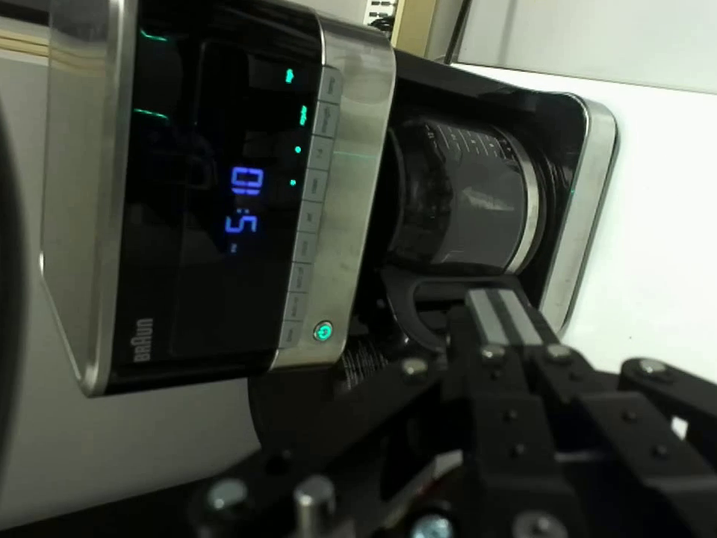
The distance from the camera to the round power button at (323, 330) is 30.6 cm.
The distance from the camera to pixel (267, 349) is 29.3 cm.
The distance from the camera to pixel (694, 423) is 10.7 cm.
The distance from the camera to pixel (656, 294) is 38.3 cm.
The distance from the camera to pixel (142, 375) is 26.6 cm.
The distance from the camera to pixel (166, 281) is 25.9 cm.
